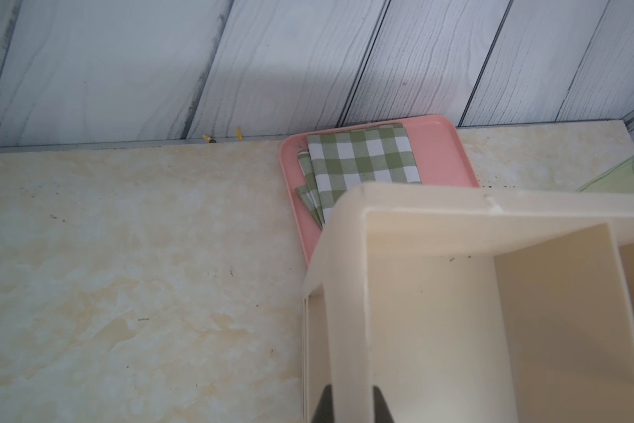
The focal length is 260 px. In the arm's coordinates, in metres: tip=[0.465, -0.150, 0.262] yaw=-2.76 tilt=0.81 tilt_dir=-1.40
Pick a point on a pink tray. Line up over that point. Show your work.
Pink tray: at (443, 164)
Where the gripper would land: (343, 391)
Gap right in the picture ≈ 0.219 m
Gap up in the picture ≈ 0.270 m
Picture right, in the arm's axes = (cos(yaw), sin(yaw)) = (cos(-2.76), sin(-2.76)) = (-0.928, -0.372)
Picture up, in the arm's axes = (-sin(yaw), cos(yaw)) = (0.372, -0.928)
Move = gap right · picture right + gap up · picture up = 0.219 · (-0.928, -0.372) + 0.270 · (0.372, -0.928) = (-0.103, -0.332) m
Target = tip + move = (0.465, -0.150) + (-0.103, -0.332) = (0.362, -0.482) m
Length of the move = √((-0.103)² + (-0.332)²) = 0.348 m
Already lined up (within 0.02 m)? 0.348 ≥ 0.02, so no
